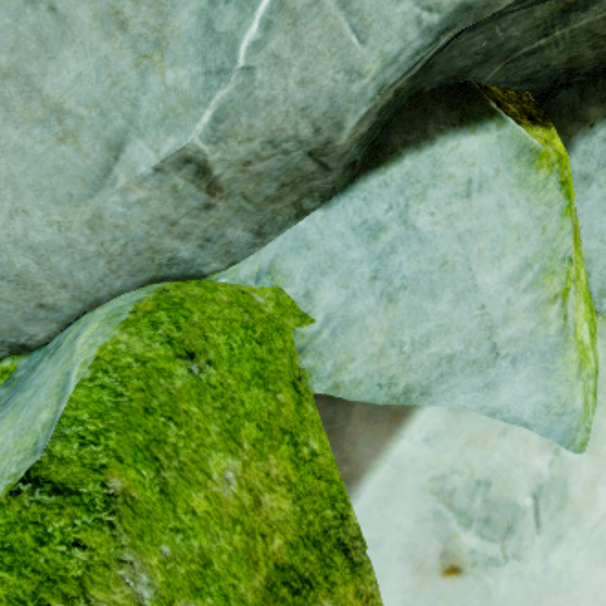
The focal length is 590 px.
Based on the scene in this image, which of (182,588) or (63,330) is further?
(63,330)

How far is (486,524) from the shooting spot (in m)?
1.85

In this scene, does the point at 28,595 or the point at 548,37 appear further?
the point at 548,37

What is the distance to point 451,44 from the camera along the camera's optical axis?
1574 mm

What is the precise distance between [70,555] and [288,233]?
1163mm

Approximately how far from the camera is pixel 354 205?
1.87m

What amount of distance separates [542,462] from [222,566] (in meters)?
1.19

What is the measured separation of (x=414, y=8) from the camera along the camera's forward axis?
1324mm

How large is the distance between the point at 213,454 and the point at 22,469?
0.48 meters

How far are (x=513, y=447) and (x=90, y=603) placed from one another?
1433 millimetres

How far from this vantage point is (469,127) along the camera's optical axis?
5.90 ft

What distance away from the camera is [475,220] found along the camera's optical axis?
71.3 inches

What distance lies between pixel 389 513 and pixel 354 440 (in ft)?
0.83

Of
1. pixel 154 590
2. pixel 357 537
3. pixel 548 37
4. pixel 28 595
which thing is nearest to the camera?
pixel 28 595

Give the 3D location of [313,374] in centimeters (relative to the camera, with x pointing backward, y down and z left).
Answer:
(-196, 25, -3)

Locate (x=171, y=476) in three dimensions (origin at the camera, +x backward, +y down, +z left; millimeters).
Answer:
(-1355, 419, 316)

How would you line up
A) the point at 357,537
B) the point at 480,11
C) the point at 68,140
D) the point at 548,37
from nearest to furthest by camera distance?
the point at 480,11 < the point at 68,140 < the point at 548,37 < the point at 357,537

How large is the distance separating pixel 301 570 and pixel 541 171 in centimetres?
134

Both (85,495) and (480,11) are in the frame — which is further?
(480,11)

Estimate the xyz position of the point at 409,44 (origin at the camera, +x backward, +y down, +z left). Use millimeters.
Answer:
(-1387, -575, -236)

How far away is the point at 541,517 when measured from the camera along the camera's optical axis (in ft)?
6.27

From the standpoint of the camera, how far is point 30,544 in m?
1.08

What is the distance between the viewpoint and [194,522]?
4.38 feet
